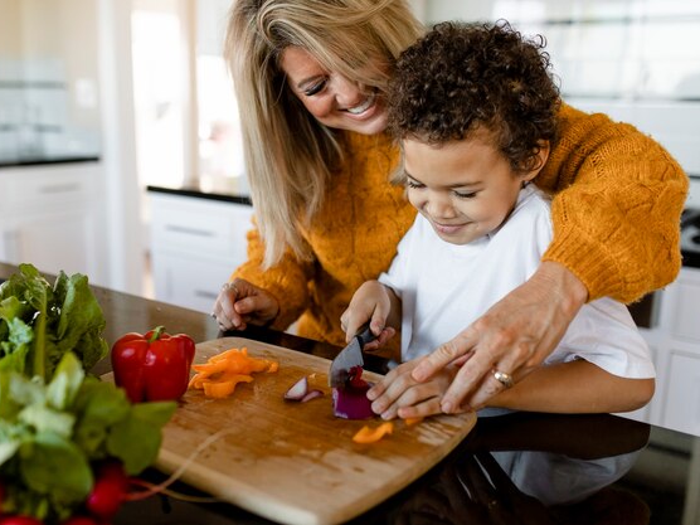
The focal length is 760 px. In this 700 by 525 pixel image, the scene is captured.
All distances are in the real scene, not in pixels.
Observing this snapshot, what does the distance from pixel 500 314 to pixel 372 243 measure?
626 millimetres

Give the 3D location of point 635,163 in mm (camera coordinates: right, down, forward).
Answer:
(393, -137, 1051)

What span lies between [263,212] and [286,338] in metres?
0.30

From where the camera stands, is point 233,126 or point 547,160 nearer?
point 547,160

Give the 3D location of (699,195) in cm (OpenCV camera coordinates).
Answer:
(112, -21, 245)

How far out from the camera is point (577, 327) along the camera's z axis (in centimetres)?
101

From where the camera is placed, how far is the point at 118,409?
627 mm

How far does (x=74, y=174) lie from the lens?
359cm

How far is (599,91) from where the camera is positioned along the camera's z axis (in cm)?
259

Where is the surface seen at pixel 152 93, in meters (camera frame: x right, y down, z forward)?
(-1.40, -1.20, 5.37)

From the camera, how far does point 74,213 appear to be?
3623mm

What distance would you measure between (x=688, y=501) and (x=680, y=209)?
41 centimetres

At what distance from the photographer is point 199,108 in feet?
18.0

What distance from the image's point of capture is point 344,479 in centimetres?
79

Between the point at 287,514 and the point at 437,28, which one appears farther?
the point at 437,28

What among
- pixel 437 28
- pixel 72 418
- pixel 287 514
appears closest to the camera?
pixel 72 418

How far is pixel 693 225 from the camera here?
2.21 meters

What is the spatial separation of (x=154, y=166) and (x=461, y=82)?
4805 mm

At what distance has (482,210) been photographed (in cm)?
104

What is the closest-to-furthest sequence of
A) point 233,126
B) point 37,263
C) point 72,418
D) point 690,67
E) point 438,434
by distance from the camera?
point 72,418 < point 438,434 < point 690,67 < point 37,263 < point 233,126

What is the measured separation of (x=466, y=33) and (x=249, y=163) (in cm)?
57

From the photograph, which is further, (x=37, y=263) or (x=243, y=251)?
(x=37, y=263)

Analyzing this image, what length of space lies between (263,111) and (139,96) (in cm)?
422
